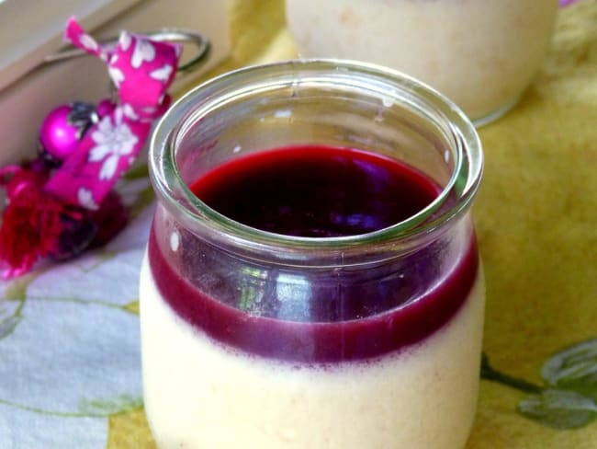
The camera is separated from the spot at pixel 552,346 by 0.286 metres.
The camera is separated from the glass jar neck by 0.260 metres.
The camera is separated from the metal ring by 0.334 metres.
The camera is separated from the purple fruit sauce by 0.211 metres.
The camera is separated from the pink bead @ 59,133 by 0.313 metres.
